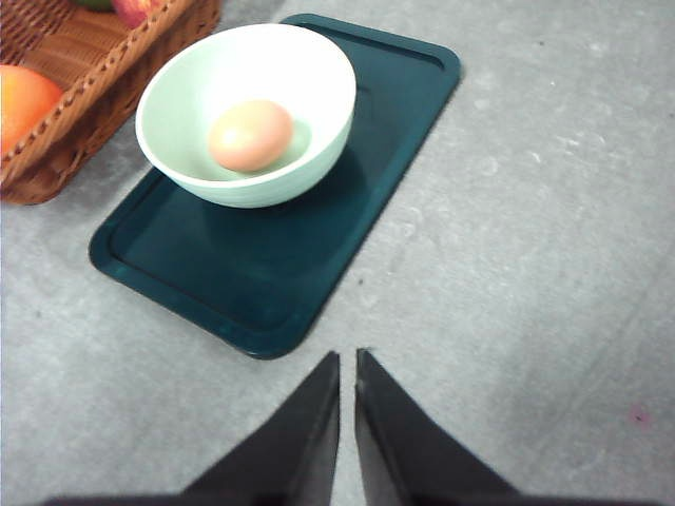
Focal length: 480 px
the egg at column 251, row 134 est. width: 54 mm.
